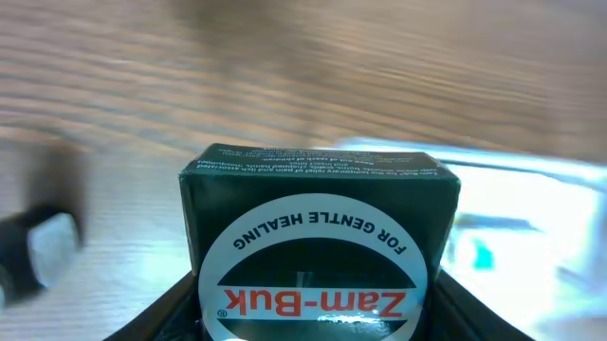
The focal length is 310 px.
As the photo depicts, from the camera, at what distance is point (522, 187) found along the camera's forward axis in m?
0.332

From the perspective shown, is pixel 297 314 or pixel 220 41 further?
pixel 220 41

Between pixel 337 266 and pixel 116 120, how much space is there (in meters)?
0.232

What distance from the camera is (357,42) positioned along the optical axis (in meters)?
0.288

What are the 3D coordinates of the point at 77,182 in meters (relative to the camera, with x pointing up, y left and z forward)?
(-0.008, 0.174, 0.232)

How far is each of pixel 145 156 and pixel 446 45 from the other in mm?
308

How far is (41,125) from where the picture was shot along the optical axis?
8.70 inches

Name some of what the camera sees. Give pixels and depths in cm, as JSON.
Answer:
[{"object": "dark green Zam-Buk box", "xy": [318, 208], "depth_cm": 6.8}]

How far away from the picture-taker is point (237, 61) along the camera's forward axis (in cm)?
25.8

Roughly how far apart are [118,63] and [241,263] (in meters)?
0.229

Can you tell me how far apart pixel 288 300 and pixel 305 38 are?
24.9 centimetres

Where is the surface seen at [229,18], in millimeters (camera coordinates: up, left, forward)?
(126, 63, 252)

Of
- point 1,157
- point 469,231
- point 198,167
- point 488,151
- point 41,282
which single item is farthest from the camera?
point 488,151

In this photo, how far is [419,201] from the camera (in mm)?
68

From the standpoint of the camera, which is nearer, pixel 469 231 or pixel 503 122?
pixel 469 231

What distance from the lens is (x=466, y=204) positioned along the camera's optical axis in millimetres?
308

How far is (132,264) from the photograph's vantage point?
0.820 feet

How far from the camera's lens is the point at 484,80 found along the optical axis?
0.339m
